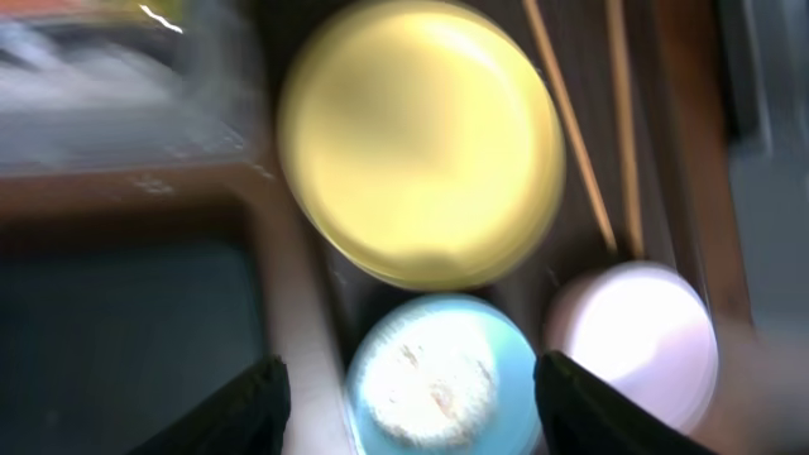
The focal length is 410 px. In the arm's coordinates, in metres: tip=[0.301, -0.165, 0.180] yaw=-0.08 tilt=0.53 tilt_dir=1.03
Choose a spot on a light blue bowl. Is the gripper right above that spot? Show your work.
Light blue bowl: at (510, 435)
Going straight down, the gripper lands at: (336, 281)
Gap right in the picture ≈ 0.118 m
Gap up in the picture ≈ -0.107 m
Picture right, in the arm's axes = (cos(yaw), sin(yaw)) = (cos(-0.08), sin(-0.08)) = (0.997, -0.080)
Picture up, in the arm's axes = (-sin(yaw), cos(yaw)) = (0.080, 0.997)
Move = gap right × picture right + gap up × picture up = 0.118 × (0.997, -0.080) + (-0.107) × (0.080, 0.997) = (0.109, -0.116) m
New position = tip + move = (0.301, -0.165) + (0.109, -0.116) = (0.410, -0.281) m
Distance to move = √(0.109² + (-0.116)²) = 0.159 m
Lined up (within 0.02 m)? 0.159 ≥ 0.02, so no
